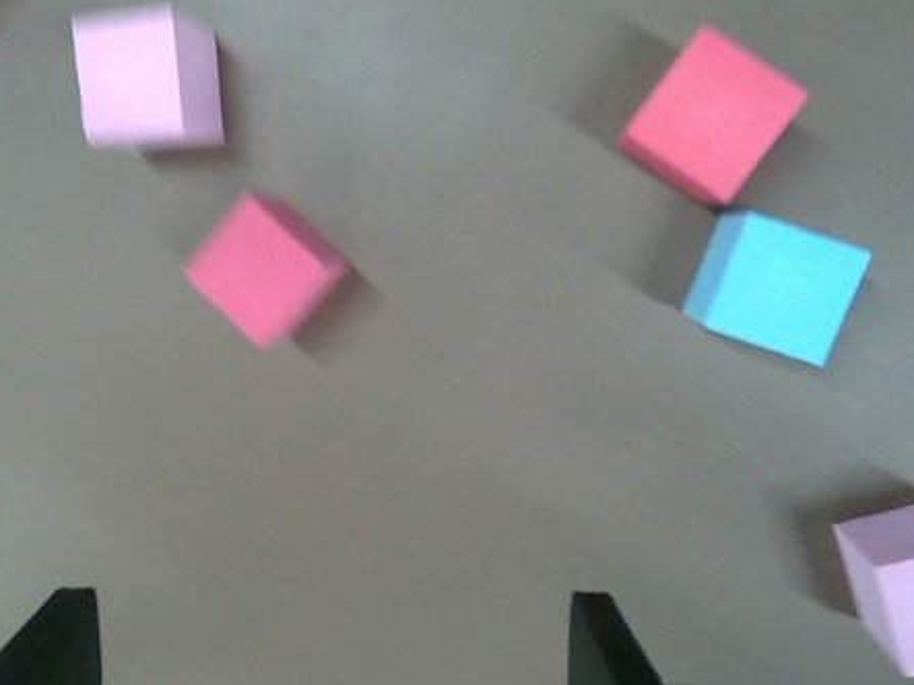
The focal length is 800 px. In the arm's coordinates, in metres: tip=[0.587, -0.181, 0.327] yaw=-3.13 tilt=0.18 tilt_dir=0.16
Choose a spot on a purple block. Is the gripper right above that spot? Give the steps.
Purple block: at (145, 62)
Going straight down, the gripper lands at: (463, 375)
Error right in the image ≈ -0.168 m
Error up in the image ≈ 0.181 m
Image right, in the arm's axes = (cos(yaw), sin(yaw)) = (cos(-3.13), sin(-3.13)) = (-1.000, -0.012)
Image up, in the arm's axes = (-sin(yaw), cos(yaw)) = (0.012, -1.000)
Move = error right × image right + error up × image up = -0.168 × (-1.000, -0.012) + 0.181 × (0.012, -1.000) = (0.170, -0.179) m
Goal = tip + move = (0.587, -0.181) + (0.170, -0.179) = (0.757, -0.360) m
Distance to move = √(0.170² + (-0.179)²) = 0.247 m
Lined up (within 0.02 m)? 0.247 ≥ 0.02, so no
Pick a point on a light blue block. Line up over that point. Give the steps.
Light blue block: at (774, 289)
Going straight down, the gripper lands at: (463, 375)
Error right in the image ≈ 0.158 m
Error up in the image ≈ 0.055 m
Image right, in the arm's axes = (cos(yaw), sin(yaw)) = (cos(-3.13), sin(-3.13)) = (-1.000, -0.012)
Image up, in the arm's axes = (-sin(yaw), cos(yaw)) = (0.012, -1.000)
Move = error right × image right + error up × image up = 0.158 × (-1.000, -0.012) + 0.055 × (0.012, -1.000) = (-0.157, -0.057) m
Goal = tip + move = (0.587, -0.181) + (-0.157, -0.057) = (0.430, -0.238) m
Distance to move = √((-0.157)² + (-0.057)²) = 0.167 m
Lined up already (within 0.02 m)? 0.167 ≥ 0.02, so no
